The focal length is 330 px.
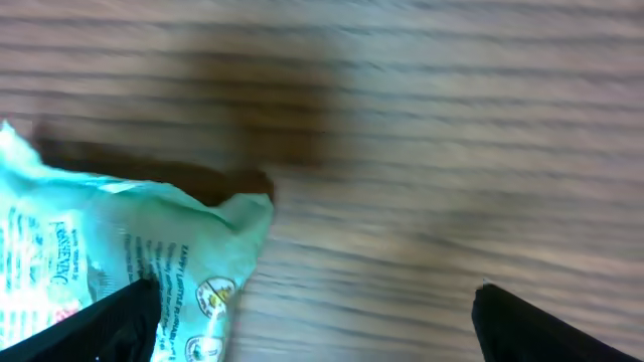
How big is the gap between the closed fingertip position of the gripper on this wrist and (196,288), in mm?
36

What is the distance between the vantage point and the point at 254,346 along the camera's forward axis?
0.415 ft

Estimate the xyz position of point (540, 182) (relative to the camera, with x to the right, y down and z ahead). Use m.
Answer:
(0.079, 0.001, 0.115)

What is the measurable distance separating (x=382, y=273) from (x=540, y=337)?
0.192 ft

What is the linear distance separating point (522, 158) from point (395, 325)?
0.08 m

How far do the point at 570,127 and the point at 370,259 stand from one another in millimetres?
82

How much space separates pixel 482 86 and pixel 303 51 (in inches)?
2.32

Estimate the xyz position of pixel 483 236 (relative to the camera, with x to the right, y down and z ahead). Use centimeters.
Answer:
(6.0, 2.1, 11.9)

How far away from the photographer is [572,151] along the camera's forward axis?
4.44 inches

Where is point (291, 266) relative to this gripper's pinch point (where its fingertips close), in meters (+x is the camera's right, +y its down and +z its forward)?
(-0.010, -0.003, 0.024)

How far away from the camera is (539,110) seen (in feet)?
0.36

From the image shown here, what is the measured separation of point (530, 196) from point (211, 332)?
11.7 centimetres

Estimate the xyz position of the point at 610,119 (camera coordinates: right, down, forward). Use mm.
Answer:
(99, -21, 110)

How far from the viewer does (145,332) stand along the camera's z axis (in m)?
0.09

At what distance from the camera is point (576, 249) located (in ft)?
0.40

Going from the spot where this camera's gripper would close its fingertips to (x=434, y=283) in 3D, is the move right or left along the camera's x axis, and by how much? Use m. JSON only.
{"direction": "right", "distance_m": 0.044}

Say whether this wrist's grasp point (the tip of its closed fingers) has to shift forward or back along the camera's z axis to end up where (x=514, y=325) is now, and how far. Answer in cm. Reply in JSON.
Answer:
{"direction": "back", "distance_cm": 1.9}

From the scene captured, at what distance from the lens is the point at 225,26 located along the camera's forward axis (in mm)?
97

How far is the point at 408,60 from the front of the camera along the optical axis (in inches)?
4.03

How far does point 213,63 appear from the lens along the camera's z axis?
0.10 metres

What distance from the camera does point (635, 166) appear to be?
0.12 metres

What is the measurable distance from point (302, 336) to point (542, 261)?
0.10 meters
